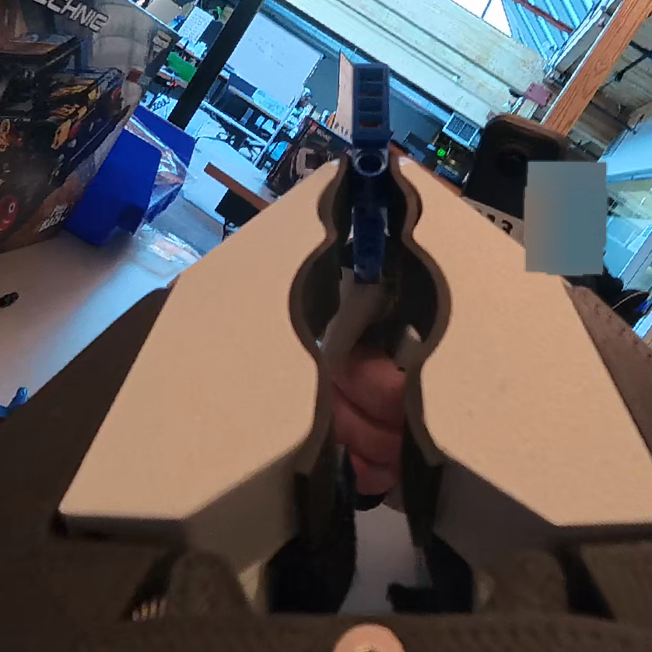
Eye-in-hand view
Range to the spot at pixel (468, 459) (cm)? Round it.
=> 7 centimetres
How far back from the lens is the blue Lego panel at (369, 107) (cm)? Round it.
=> 12 centimetres
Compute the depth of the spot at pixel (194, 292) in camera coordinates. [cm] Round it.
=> 10 centimetres
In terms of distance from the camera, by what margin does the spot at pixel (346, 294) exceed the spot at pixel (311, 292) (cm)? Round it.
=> 13 centimetres
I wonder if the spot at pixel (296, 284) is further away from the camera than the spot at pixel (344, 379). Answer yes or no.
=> no
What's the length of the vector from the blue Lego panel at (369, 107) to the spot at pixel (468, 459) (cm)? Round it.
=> 8 centimetres
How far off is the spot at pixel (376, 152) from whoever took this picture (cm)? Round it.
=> 13 centimetres
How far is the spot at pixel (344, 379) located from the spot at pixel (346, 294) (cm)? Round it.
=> 4 centimetres
